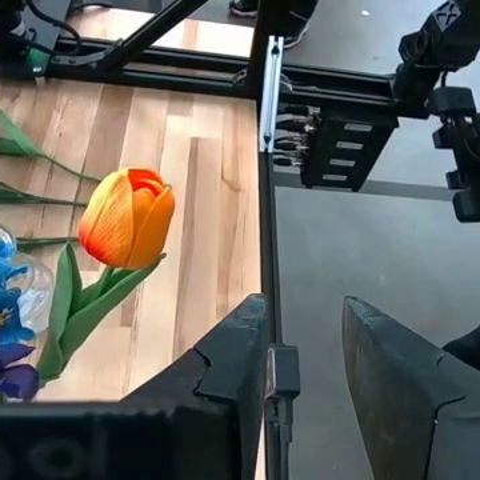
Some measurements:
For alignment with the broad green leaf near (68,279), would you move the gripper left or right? Left.
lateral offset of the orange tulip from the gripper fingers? Left 0.066m.
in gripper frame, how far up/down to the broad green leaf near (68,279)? Down 0.026m.
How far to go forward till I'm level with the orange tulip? 0.059m.
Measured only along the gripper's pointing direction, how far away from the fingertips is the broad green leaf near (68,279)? 0.079m.
